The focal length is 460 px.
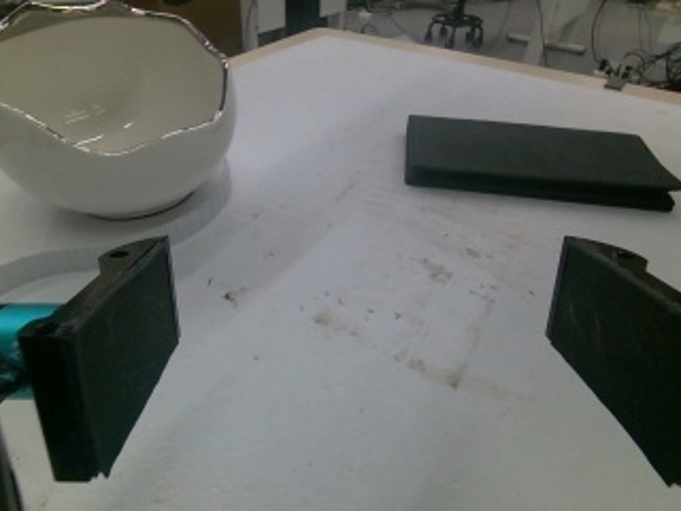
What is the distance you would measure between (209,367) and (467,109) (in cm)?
37.8

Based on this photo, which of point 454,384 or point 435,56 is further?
point 435,56

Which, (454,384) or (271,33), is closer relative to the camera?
(454,384)

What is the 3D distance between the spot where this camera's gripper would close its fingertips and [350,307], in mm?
129

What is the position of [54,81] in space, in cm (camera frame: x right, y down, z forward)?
(-17.0, -10.3, 26.6)

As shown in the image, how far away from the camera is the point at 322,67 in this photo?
55.4 cm

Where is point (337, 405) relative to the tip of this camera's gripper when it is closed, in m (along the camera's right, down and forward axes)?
(-0.006, 0.056, 0.081)

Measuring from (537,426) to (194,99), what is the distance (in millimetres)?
261

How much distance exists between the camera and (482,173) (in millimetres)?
328

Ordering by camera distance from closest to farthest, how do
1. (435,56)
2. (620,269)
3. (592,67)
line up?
(620,269), (435,56), (592,67)

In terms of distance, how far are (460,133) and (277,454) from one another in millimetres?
291

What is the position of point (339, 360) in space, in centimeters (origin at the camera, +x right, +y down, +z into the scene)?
(-0.1, 4.9, 21.3)

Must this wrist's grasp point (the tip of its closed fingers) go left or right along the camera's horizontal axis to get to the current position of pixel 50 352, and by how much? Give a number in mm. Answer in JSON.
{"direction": "left", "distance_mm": 44}

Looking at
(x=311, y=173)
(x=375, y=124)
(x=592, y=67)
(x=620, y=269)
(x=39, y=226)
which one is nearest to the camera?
(x=620, y=269)

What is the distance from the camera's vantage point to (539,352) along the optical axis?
0.738 ft

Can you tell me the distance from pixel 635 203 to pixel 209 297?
11.69 inches

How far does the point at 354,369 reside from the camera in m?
0.21

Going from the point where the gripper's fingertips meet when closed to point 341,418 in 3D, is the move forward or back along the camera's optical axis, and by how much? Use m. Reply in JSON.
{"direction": "forward", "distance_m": 0.076}

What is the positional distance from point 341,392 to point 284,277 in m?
0.08

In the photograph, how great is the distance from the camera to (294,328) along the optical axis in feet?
0.74

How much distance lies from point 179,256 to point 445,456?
6.94 inches

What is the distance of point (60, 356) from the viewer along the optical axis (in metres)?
0.06

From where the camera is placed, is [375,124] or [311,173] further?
[375,124]

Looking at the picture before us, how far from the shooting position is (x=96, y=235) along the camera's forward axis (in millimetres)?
255

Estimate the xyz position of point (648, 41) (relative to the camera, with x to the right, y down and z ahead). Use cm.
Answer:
(187.7, -130.8, 288.1)

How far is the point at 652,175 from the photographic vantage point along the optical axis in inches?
13.12

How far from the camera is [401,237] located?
0.29 m
